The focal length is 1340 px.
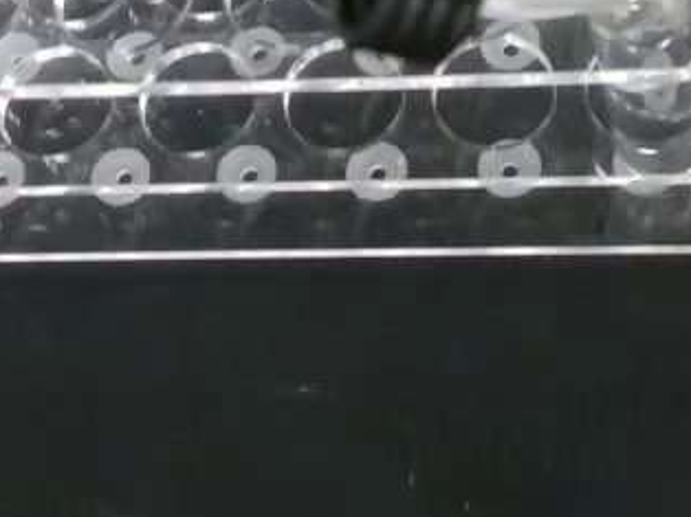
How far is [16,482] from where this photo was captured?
0.781ft

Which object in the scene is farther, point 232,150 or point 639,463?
point 232,150

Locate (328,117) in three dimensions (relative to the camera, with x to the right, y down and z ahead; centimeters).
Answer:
(-0.3, -2.6, 24.8)

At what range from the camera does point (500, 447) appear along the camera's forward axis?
0.224 m

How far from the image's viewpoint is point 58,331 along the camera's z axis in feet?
0.806

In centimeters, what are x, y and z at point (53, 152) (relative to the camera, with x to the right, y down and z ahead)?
(-5.4, -2.0, 25.4)

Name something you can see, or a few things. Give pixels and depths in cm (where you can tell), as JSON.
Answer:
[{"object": "rack", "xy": [375, 188], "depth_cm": 24.3}, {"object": "clear test tube", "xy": [654, 64]}]

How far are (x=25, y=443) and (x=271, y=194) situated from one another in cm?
6.0

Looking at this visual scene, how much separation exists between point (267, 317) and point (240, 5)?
0.193 ft

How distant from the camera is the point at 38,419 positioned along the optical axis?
0.241 meters

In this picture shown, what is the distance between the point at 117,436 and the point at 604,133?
0.100 metres

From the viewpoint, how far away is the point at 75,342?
0.244 m

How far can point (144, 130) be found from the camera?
252 mm

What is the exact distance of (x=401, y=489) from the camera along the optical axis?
0.225 m

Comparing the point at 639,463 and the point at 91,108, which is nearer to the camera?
the point at 639,463

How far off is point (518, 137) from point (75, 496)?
0.323 feet

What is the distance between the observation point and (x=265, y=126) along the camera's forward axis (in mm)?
249
